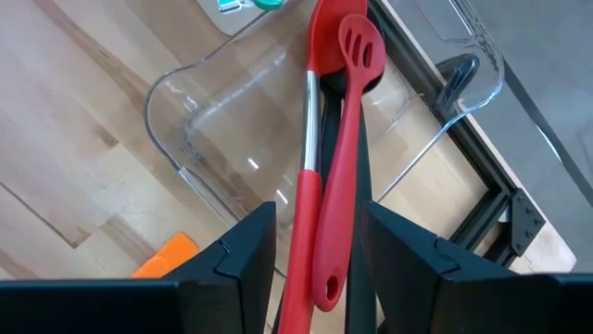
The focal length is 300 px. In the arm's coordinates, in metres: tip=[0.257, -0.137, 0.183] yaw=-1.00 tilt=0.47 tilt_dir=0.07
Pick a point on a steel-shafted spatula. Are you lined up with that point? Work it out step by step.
Steel-shafted spatula: at (310, 176)
Spot straight below the gripper: (259, 193)
Gap right in the picture ≈ 0.022 m
Gap up in the picture ≈ 0.016 m
Picture right, in the arm's axes = (cos(yaw), sin(yaw)) = (cos(-1.00), sin(-1.00)) = (0.540, -0.841)
Picture up, in the arm's axes = (-sin(yaw), cos(yaw)) = (0.841, 0.540)
Move = gap right × picture right + gap up × picture up = 0.022 × (0.540, -0.841) + 0.016 × (0.841, 0.540) = (0.025, -0.010) m
Target = tip + move = (0.257, -0.137) + (0.025, -0.010) = (0.282, -0.147) m
Length of the move = √(0.025² + (-0.010)²) = 0.027 m
Lined up (within 0.02 m)? 0.027 ≥ 0.02, so no
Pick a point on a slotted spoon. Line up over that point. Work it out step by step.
Slotted spoon: at (347, 167)
Spot straight below the gripper: (259, 193)
Gap right in the picture ≈ 0.051 m
Gap up in the picture ≈ 0.023 m
Picture right, in the arm's axes = (cos(yaw), sin(yaw)) = (cos(-1.00), sin(-1.00)) = (0.540, -0.841)
Picture up, in the arm's axes = (-sin(yaw), cos(yaw)) = (0.841, 0.540)
Move = gap right × picture right + gap up × picture up = 0.051 × (0.540, -0.841) + 0.023 × (0.841, 0.540) = (0.047, -0.030) m
Target = tip + move = (0.257, -0.137) + (0.047, -0.030) = (0.304, -0.167) m
Length of the move = √(0.047² + (-0.030)²) = 0.056 m
Lined up to begin with (within 0.02 m)? 0.056 ≥ 0.02, so no
